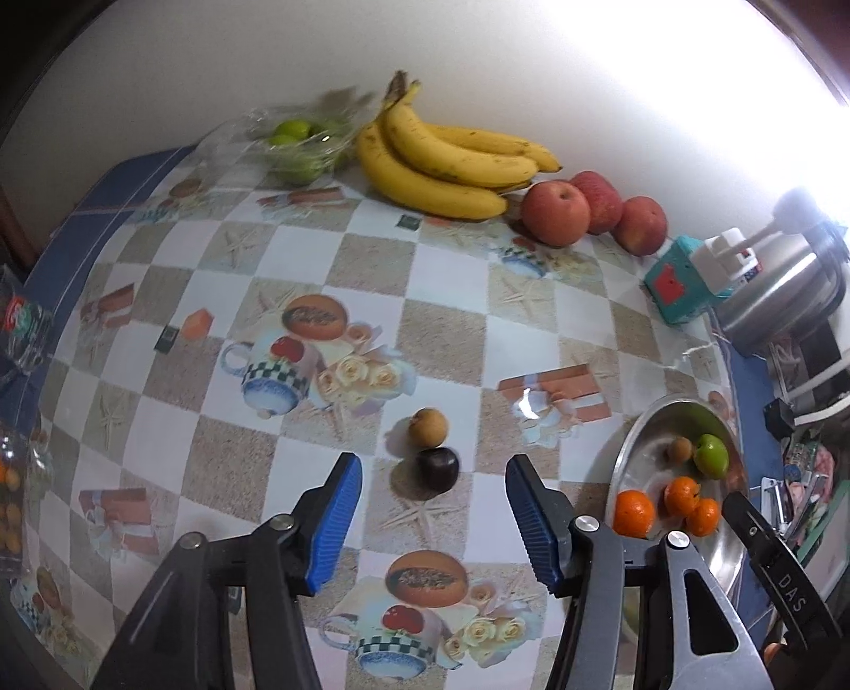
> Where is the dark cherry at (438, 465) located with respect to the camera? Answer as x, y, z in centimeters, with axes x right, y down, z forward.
(0.5, 5.5, 19.0)
